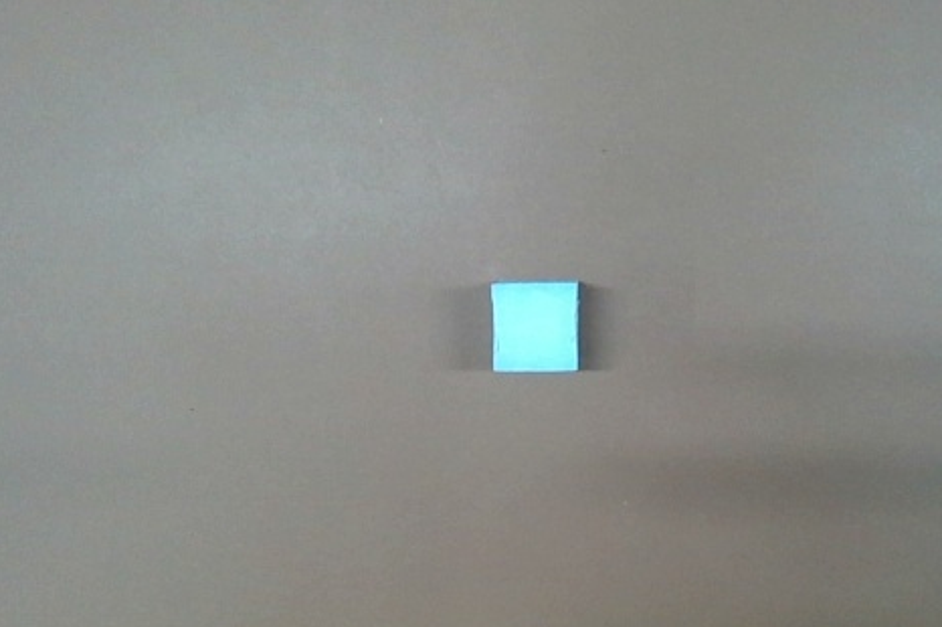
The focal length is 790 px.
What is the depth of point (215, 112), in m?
0.584
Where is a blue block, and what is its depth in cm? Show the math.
Location: (534, 314)
Opposite edges: (534, 282), (534, 371)
Apparent size = 371 - 282 = 89 px
True size: about 6.2 cm
Depth = focal length * true size / apparent size = 790 * 6.2 / 89 = 55.0 cm
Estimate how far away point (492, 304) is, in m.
0.605
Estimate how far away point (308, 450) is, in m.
0.629
